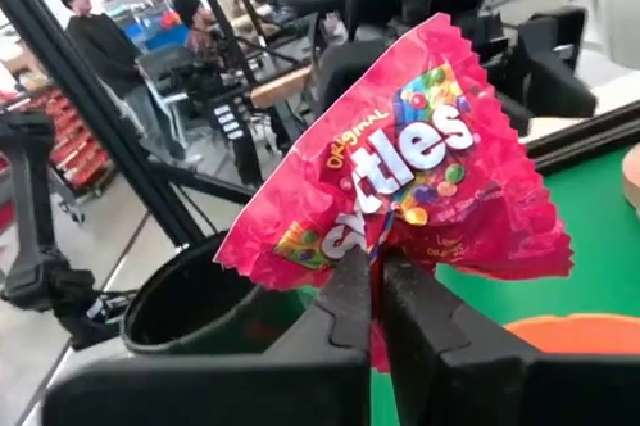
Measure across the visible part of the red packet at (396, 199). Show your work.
Real size: about 7.9 cm
Edges: (250, 277), (516, 136)
Size in pixels = sqrt((516 - 250)^2 + (277 - 136)^2) = 301 px
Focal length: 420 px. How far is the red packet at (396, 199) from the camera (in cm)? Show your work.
Distance = focal length * real size / size in pixels = 420 * 7.9 / 301 = 11.0 cm
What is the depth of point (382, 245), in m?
0.105
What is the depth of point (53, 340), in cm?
242.0
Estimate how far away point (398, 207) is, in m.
0.102
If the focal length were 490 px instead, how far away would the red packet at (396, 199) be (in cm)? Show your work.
Distance = focal length * real size / size in pixels = 490 * 7.9 / 301 = 12.9 cm
